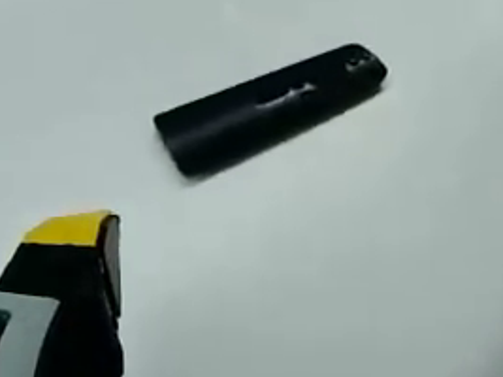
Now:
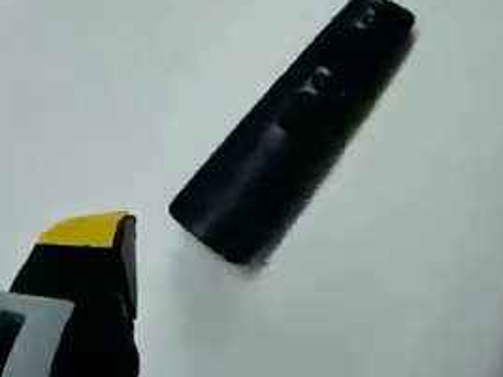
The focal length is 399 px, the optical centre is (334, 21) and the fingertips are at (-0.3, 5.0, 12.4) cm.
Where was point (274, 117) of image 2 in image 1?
[255, 96]
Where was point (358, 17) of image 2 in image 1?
[348, 60]
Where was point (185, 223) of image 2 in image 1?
[163, 132]
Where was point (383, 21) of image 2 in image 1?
[365, 69]
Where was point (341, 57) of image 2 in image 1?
[323, 82]
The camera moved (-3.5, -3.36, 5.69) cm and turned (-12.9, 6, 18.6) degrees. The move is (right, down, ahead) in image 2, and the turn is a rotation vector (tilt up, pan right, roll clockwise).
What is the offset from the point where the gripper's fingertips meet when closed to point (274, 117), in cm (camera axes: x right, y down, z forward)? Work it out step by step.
Match in image 1: (255, 96)
Lens distortion: small
With the camera's turn undone = (255, 96) rotated by (12.9, -6, -18.6) degrees = (227, 35)
Shift in y = 35 - 117 = -82 px
Pixels from centre = 35 - 21 = 14 px
Depth = (focal length × move down - pixels from centre × move ahead) / shift = (399 × (-3.36) - 14 × 5.69) / (-82) = (-1340.64 - 79.66) / (-82) = -1420.3 / (-82) = 17.3 cm
Right of the camera ≈ -2.7 cm
Down from the camera ≈ 4.3 cm
Offset = (right, down, depth) - fingertips = (-2.7, 4.3, 17.3) - (-0.3, 5.0, 12.4) = (-2.4, -0.7, 4.9) cm
Between the fingers? no
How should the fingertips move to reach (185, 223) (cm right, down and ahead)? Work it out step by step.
Match in image 1: (163, 132)
Lens distortion: too large to triangulate
Depth by eye ≈ 14.0 cm
Right of the camera ≈ -6.1 cm
Down from the camera ≈ 8.3 cm
Offset = (right, down, depth) - fingertips = (-6.1, 8.3, 14.0) - (-0.3, 5.0, 12.4) = (-5.8, 3.3, 1.6) cm
Between the fingers? no
